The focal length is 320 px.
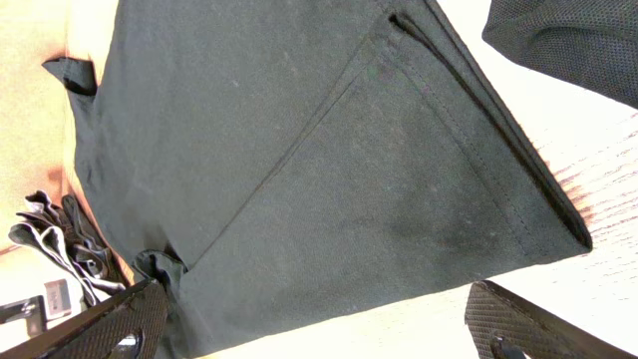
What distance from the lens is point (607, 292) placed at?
0.444ft

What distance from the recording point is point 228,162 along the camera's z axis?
0.285 meters

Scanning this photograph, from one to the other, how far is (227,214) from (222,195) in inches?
0.76

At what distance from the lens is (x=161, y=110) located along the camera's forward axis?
334mm

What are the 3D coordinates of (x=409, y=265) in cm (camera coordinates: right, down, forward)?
(5.6, 5.3, 19.5)

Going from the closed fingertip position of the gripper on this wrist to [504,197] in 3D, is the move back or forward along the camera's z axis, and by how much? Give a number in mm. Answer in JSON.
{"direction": "forward", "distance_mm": 55}

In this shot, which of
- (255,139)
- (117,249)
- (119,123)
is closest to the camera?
(255,139)

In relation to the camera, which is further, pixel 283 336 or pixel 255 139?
pixel 283 336

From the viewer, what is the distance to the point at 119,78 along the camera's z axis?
14.90 inches

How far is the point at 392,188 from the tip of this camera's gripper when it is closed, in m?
0.107

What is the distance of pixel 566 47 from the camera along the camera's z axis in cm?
11.6

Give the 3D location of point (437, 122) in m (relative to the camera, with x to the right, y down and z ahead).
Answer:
(0.060, -0.028, 0.160)

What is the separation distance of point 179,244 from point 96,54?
263 millimetres

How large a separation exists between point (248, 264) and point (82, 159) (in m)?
0.456

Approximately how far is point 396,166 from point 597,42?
0.317 feet

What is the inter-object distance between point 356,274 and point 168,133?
24.4 cm

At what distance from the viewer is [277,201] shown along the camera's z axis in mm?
258

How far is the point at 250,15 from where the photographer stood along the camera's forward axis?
21.8cm

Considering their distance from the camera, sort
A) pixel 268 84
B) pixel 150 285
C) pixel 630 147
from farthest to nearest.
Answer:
pixel 268 84 > pixel 630 147 > pixel 150 285

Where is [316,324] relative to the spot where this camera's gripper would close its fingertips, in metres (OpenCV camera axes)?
(0.001, 0.088, 0.177)

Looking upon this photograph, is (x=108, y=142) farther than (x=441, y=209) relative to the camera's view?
Yes

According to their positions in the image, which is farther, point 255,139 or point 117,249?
point 117,249

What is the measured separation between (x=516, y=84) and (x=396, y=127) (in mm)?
59

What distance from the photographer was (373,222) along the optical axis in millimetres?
203

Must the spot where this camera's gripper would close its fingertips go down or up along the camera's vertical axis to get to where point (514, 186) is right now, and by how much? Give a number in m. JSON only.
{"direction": "up", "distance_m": 0.031}

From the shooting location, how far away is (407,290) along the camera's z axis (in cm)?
20.2

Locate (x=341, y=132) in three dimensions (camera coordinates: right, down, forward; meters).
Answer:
(0.016, -0.028, 0.199)
